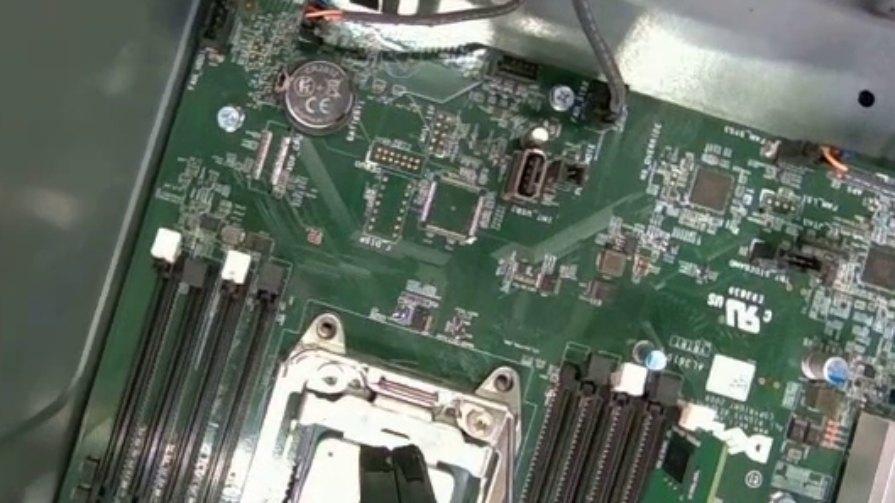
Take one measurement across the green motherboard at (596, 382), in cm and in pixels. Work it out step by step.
Physical span ≈ 22.8 cm
Edges: (126, 281), (854, 438)
Span in pixels = √((854 − 126)² + (438 − 281)²) = 745 px
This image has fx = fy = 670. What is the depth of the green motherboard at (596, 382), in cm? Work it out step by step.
Distance from the camera = focal length × physical span ÷ span in pixels = 670 × 22.8 ÷ 745 = 20.5 cm
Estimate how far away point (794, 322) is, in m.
0.203
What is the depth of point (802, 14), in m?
0.219
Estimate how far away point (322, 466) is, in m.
0.193
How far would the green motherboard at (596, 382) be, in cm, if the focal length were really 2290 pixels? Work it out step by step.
Distance from the camera = focal length × physical span ÷ span in pixels = 2290 × 22.8 ÷ 745 = 70.1 cm
